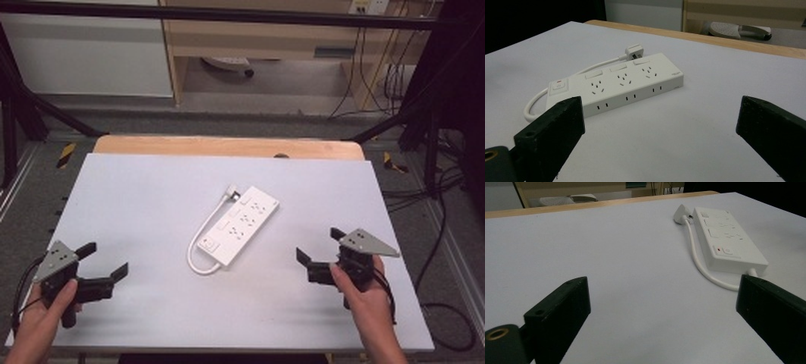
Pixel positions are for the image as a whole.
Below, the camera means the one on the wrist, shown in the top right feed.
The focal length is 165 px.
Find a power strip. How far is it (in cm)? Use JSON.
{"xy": [618, 86], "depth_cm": 25.5}
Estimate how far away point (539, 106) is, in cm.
26.8
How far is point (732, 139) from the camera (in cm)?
19.5
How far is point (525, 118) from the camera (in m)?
0.24
